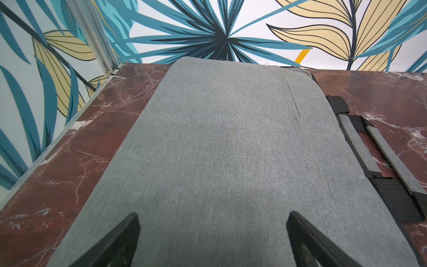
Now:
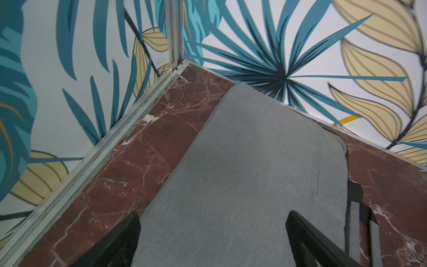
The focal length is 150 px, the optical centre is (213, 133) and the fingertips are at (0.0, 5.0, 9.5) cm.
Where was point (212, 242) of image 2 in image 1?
[183, 221]
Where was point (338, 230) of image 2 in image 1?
[340, 142]
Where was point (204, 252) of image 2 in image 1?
[173, 241]
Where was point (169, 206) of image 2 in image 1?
[106, 203]
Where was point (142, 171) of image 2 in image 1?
[74, 185]
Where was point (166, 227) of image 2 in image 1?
[103, 233]
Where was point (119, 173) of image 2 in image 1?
[35, 201]
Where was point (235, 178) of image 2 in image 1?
[198, 136]
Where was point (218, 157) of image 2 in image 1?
[171, 124]
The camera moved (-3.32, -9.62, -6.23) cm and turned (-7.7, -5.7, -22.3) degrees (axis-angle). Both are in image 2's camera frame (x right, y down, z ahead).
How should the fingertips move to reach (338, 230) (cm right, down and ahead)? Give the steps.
In image 1: (340, 142)
Lens distortion: small, but non-square pixels can throw off triangulation
Depth: about 23.9 cm
Right of the camera: about 20.1 cm
Down from the camera: about 14.6 cm
From the fingertips = (right, down, depth) - fingertips = (20.1, 14.6, 23.9) - (0.0, 5.0, 9.5) = (20.1, 9.6, 14.4) cm
Is that point where the fingertips would close? no
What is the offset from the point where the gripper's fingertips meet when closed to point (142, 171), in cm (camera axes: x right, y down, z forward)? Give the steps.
In image 1: (74, 185)
Lens distortion: small
Corrected for the turn = (74, 185) rotated by (7.7, 5.7, 22.3) degrees = (96, 113)
Shift in y = 113 - 171 = -58 px
Pixels from centre = 113 - 133 = -20 px
Depth = (focal length * move down - pixels from centre * move ahead) / shift = (150 * (-9.62) - (-20) * (-6.23)) / (-58) = (-1443 - 124.6) / (-58) = -1567.6 / (-58) = 27.0 cm
Right of the camera: about -12.7 cm
Down from the camera: about 6.5 cm
From the fingertips = (right, down, depth) - fingertips = (-12.7, 6.5, 27.0) - (0.0, 5.0, 9.5) = (-12.7, 1.5, 17.5) cm
Is that point where the fingertips would close? no
